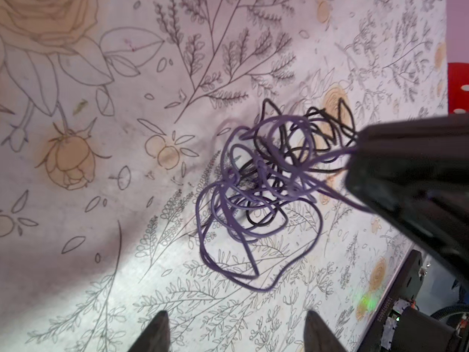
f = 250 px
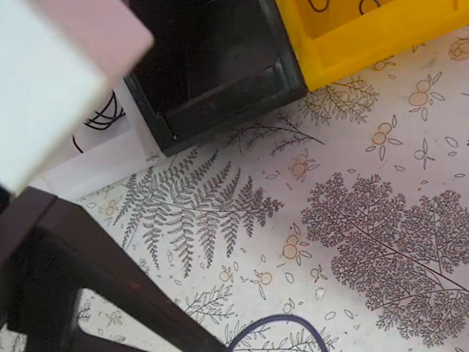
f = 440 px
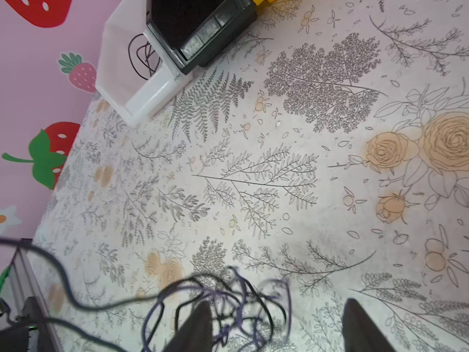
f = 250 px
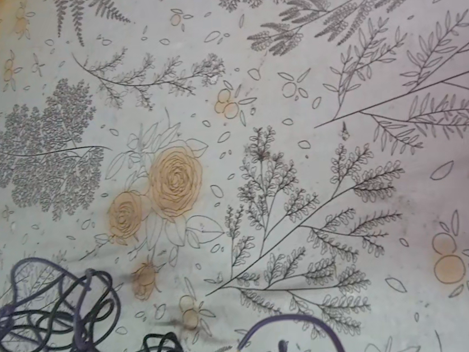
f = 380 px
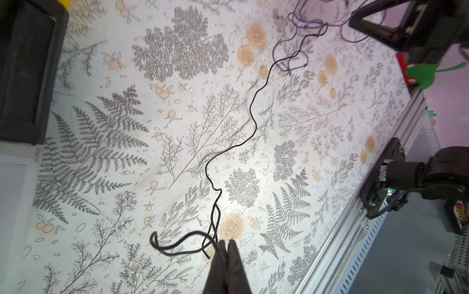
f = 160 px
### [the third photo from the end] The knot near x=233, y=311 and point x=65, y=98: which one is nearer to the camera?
knot near x=233, y=311

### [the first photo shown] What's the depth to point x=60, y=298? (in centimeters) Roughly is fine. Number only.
10

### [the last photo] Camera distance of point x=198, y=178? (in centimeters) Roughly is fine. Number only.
23

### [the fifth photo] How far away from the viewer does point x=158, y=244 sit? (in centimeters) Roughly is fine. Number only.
21

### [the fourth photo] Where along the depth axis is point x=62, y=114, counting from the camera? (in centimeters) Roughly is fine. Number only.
31

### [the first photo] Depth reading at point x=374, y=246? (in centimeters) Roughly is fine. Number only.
27

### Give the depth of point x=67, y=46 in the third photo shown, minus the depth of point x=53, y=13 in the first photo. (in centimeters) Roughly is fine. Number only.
59

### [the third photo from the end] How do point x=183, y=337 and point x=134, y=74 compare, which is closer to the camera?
point x=183, y=337

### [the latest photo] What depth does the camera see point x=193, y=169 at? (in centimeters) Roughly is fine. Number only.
23

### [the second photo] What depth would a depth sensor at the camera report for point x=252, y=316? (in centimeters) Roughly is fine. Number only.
29

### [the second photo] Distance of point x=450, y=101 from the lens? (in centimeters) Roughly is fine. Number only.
29

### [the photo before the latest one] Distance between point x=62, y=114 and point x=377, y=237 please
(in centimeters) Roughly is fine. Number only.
24

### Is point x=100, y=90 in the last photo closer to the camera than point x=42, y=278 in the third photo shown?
yes

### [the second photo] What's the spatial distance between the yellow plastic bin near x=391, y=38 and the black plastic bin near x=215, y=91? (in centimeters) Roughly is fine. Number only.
13

